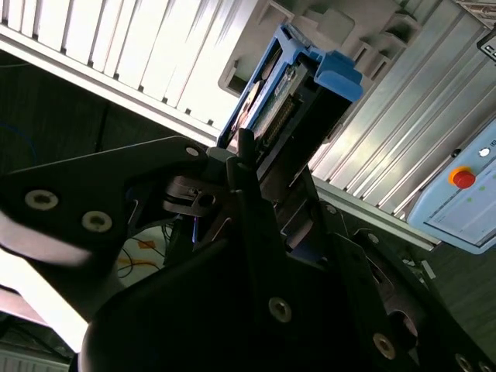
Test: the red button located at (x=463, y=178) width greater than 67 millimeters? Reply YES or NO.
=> NO
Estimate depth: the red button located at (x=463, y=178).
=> Seen from the camera, the red button located at (x=463, y=178) lies at a depth of 49.3 centimeters.
